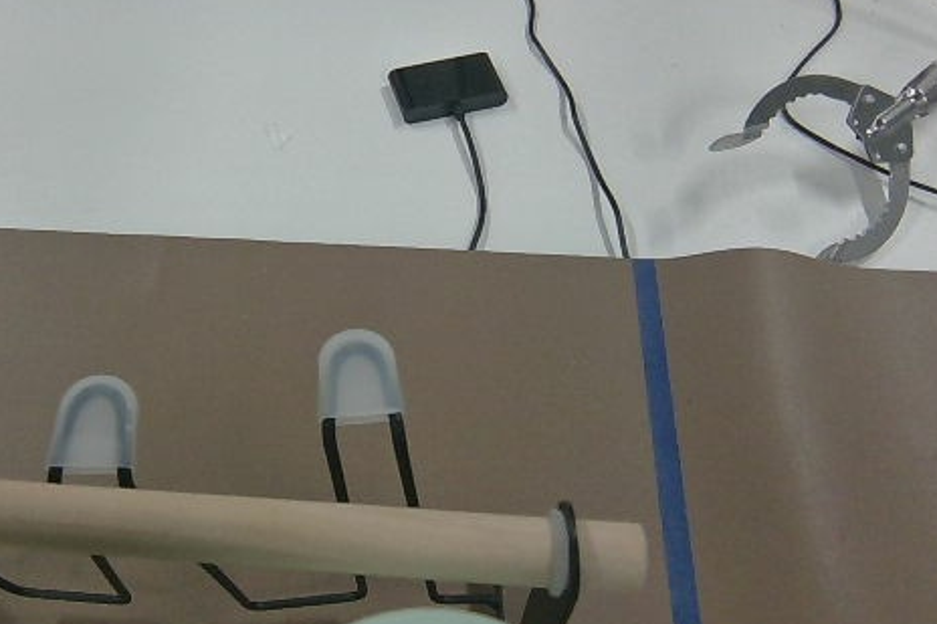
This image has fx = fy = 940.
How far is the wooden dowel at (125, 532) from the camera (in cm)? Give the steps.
Actual size ≈ 1.3 cm
Opposite edges: (124, 555), (128, 492)
Apparent size = sqrt((128 - 124)^2 + (555 - 492)^2) = 63 px
Depth = focal length * actual size / apparent size = 940 * 1.3 / 63 = 19.4 cm
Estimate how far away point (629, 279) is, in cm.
43.7
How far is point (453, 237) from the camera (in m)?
0.590
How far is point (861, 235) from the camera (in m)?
0.574
